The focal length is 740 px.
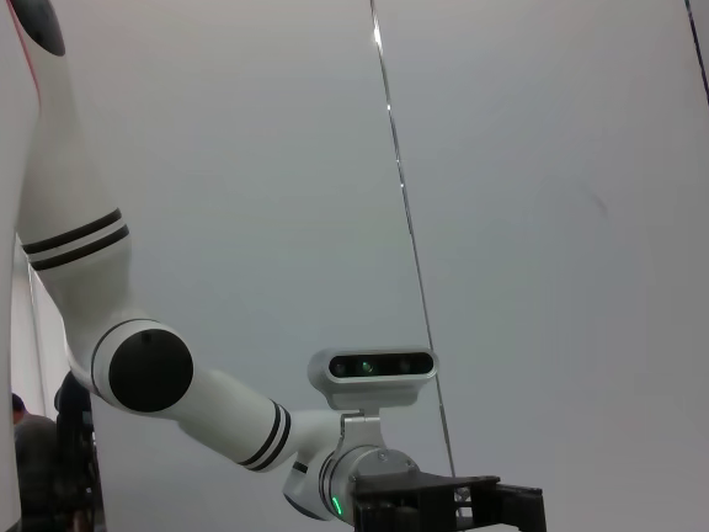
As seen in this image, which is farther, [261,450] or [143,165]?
[143,165]

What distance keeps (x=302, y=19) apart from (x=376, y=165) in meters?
0.205

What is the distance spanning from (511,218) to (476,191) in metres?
0.053

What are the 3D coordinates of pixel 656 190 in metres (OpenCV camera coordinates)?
(0.369, -0.092, 0.910)

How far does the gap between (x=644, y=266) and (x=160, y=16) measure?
2.149 feet

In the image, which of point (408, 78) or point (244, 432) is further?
point (408, 78)

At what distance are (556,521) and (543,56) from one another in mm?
559

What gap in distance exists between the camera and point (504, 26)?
938 mm

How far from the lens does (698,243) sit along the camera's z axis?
2.956ft

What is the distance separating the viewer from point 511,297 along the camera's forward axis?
2.899 ft

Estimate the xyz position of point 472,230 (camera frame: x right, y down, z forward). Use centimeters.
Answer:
(14.2, -4.2, 89.4)

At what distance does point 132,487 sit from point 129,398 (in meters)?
0.364

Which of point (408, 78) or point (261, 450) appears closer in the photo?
point (261, 450)

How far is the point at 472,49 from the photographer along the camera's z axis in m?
0.931

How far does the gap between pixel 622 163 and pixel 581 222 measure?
9.2 cm

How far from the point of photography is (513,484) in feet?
2.793

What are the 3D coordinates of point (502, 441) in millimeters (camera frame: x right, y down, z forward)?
(171, 202, 858)

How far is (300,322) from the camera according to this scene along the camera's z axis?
862mm

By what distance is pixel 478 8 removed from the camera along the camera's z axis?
37.03 inches

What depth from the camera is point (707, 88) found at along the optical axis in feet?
3.063

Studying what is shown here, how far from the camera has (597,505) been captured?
0.851m
